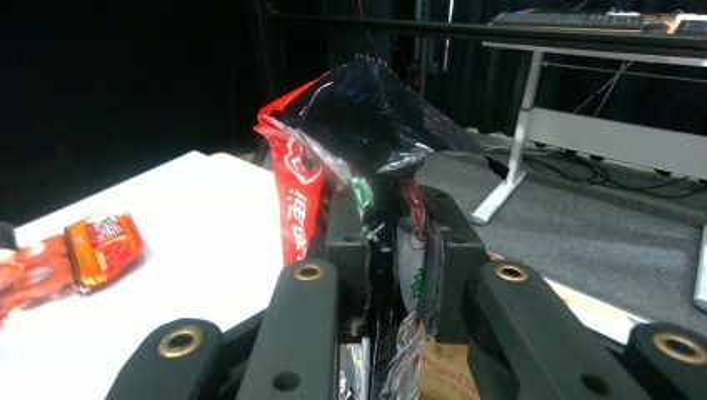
- How much farther than the point at (434, 274) is the point at (627, 265) from the camera in centimetres? Roughly is fine. Just the number.
= 122
- please estimate depth for the point at (527, 27)
In centimetres, please. Roughly is fine. Just the number.
= 96
- Is the point at (30, 245) set back farther from the camera than the point at (387, 129)?
= yes
- The point at (249, 284) is it farther from camera than the point at (526, 72)?
= no
- how far away is the point at (249, 284) from the point at (30, 245)
In centimetres, please. Roughly is fine. Just the number.
= 33
